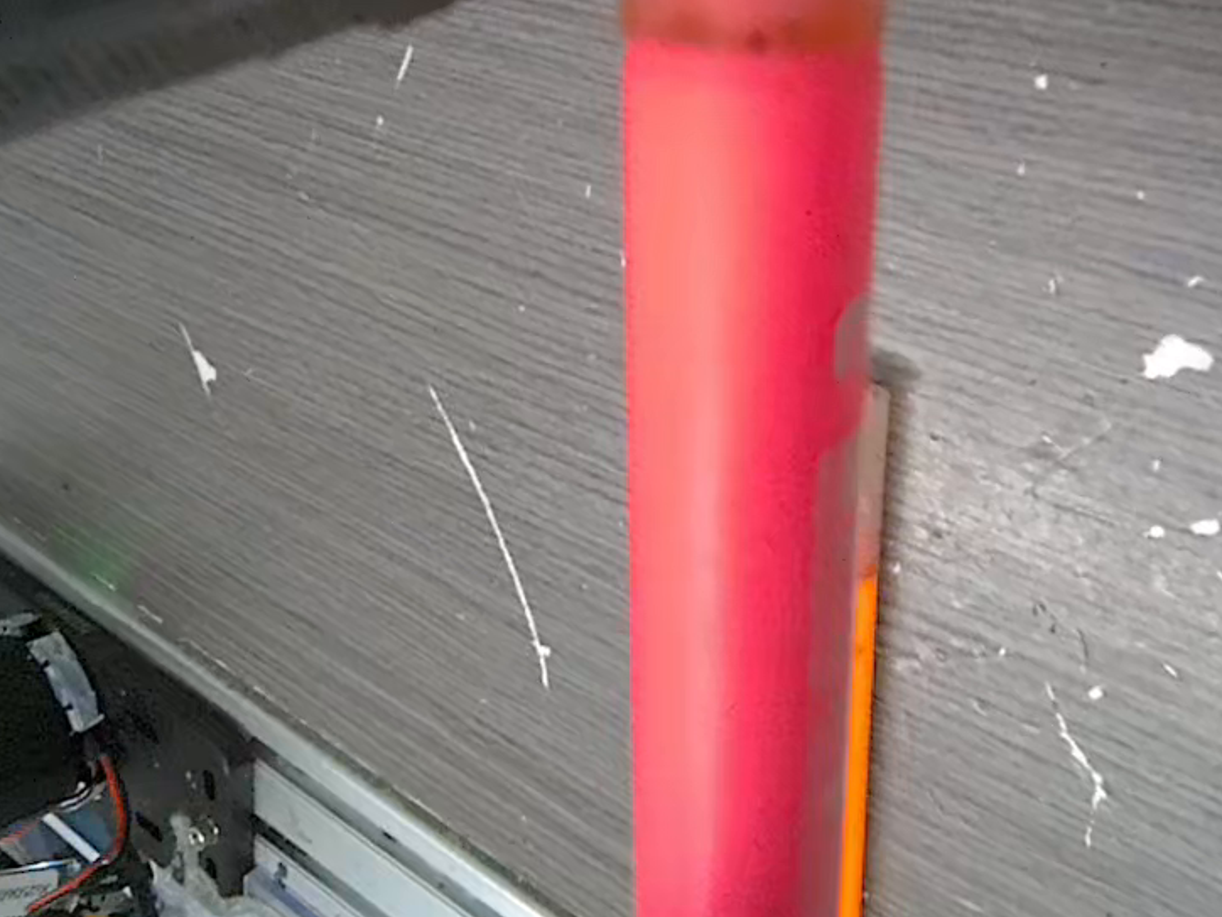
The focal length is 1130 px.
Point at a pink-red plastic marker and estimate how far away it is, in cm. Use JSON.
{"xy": [721, 242], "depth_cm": 6.2}
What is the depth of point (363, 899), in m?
0.364
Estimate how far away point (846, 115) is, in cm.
6.1
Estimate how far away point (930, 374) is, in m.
0.221
